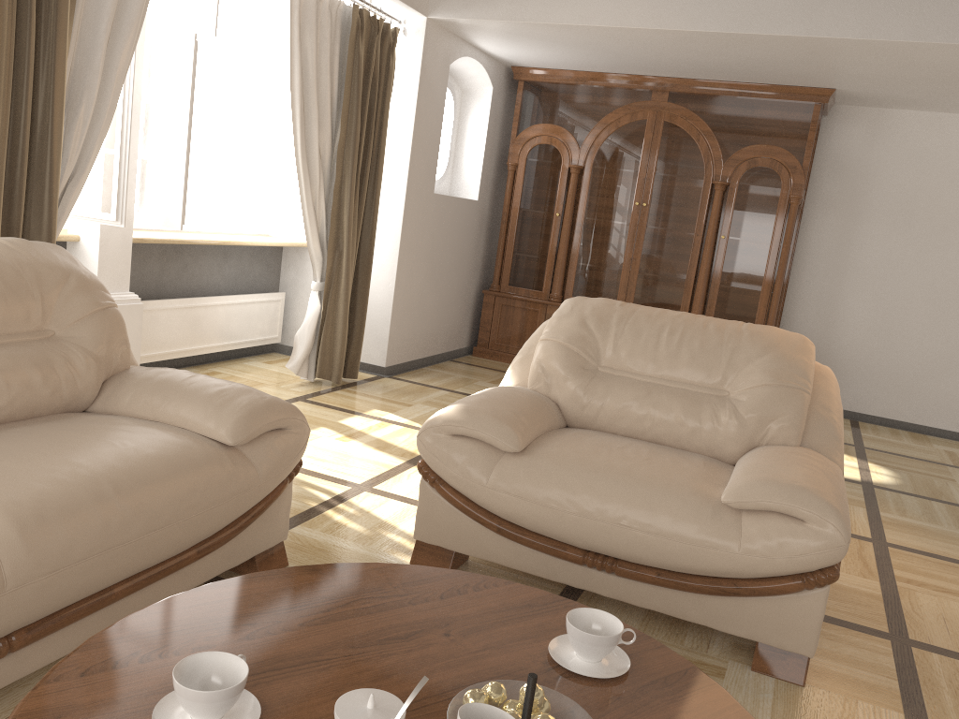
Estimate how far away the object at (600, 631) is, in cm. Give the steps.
Endpoints: (566, 633), (635, 633)
Physical size ≈ 12.4 cm
Size in the image = 635 - 566 = 69 px
Focal length ≈ 830 px
Distance = focal length × physical size / size in the image = 830 × 12.4 / 69 = 149.2 cm
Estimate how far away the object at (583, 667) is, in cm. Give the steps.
Endpoints: (548, 648), (630, 667)
Physical size ≈ 15.3 cm
Size in the image = √((630 - 548)² + (667 - 648)²) = 84 px
Distance = focal length × physical size / size in the image = 830 × 15.3 / 84 = 151.2 cm
